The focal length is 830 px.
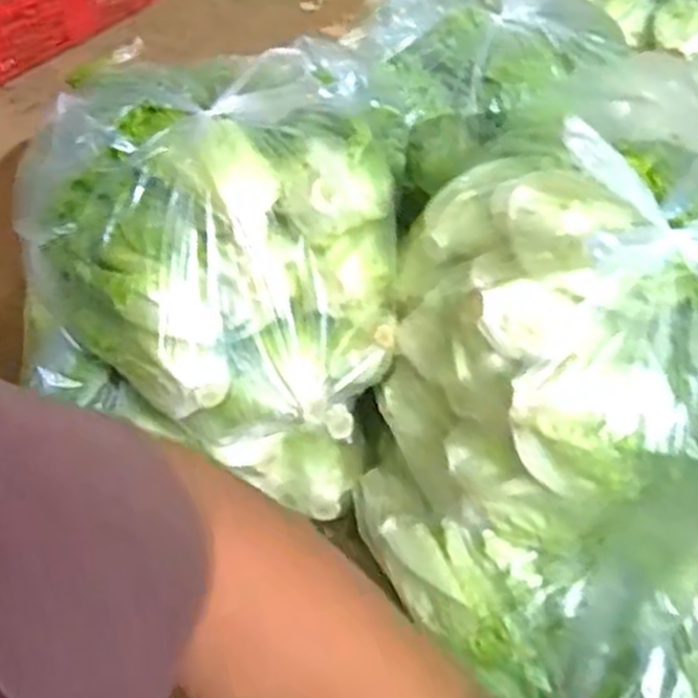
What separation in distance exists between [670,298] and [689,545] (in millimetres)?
197

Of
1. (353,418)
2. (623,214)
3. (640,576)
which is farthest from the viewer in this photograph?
(353,418)

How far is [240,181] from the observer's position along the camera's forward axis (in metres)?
0.76

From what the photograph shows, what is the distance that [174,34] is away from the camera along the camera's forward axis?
5.518 feet

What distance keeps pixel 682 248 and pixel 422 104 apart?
1.114ft

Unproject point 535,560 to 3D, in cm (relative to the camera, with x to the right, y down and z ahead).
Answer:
(16.0, 18.2, 83.2)

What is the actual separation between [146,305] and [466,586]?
1.279ft

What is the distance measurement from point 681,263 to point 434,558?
352 millimetres

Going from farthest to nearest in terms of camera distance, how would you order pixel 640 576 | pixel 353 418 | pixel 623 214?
pixel 353 418 > pixel 640 576 > pixel 623 214

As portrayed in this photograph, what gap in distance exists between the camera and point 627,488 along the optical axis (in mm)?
725

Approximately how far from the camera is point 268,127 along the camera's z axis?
0.78m

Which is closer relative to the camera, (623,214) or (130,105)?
(623,214)

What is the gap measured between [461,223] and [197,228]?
246 mm

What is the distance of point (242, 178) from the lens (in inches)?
30.05

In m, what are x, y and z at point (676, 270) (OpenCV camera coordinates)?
(0.256, -0.068, 0.716)

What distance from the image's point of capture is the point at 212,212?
75.7 centimetres

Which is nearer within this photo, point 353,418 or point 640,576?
point 640,576

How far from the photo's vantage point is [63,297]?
2.733 ft

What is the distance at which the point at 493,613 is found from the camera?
0.83 m

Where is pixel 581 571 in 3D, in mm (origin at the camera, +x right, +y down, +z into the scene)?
(197, 188, 827)

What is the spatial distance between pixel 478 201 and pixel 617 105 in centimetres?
14.3

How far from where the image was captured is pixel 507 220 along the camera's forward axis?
739 mm
